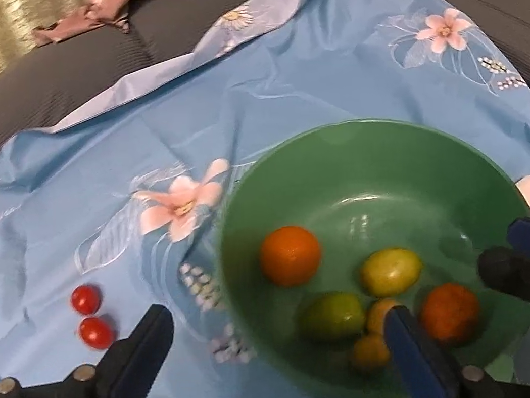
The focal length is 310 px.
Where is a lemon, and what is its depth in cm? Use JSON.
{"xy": [391, 270], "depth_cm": 20.0}
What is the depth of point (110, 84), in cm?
43.7
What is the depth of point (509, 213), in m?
0.173
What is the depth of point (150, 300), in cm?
24.7
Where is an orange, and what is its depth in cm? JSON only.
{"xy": [289, 255], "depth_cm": 21.4}
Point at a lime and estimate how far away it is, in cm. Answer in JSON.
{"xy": [330, 314], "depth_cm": 19.0}
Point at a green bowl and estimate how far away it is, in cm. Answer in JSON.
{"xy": [362, 138], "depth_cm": 23.9}
